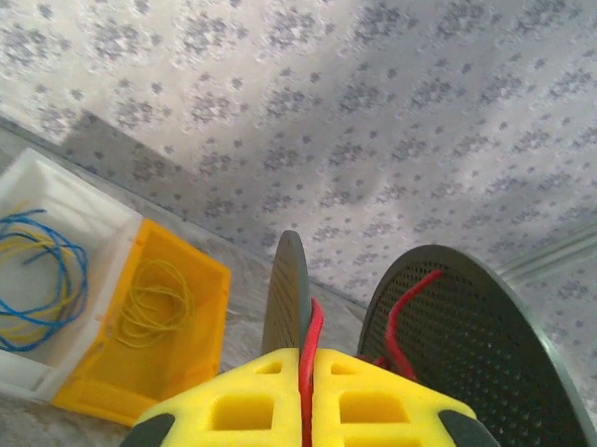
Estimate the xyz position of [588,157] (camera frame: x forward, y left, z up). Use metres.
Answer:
(0.586, -0.432, 0.098)

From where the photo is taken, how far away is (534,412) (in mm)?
101

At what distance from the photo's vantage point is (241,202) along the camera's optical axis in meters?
0.587

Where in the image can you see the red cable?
[312, 327]

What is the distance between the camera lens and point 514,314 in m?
0.113

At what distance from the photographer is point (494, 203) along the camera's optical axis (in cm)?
64.9

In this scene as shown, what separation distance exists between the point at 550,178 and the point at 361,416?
0.669 metres

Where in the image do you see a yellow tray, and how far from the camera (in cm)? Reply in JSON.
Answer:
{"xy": [222, 283], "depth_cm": 45.9}

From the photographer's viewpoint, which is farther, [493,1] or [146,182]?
[146,182]

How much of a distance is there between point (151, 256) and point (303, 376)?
1.294 ft

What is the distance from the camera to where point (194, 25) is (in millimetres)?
386

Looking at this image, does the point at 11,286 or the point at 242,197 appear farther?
the point at 242,197

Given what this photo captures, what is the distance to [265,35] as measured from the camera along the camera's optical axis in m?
0.401

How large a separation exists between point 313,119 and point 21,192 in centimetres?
31.5

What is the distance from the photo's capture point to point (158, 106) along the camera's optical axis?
0.450 metres

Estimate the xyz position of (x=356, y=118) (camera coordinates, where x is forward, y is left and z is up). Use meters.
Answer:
(0.490, -0.071, 0.130)

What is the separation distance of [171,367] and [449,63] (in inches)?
18.10

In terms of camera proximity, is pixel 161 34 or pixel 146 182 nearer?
pixel 161 34

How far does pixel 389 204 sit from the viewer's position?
2.050 ft
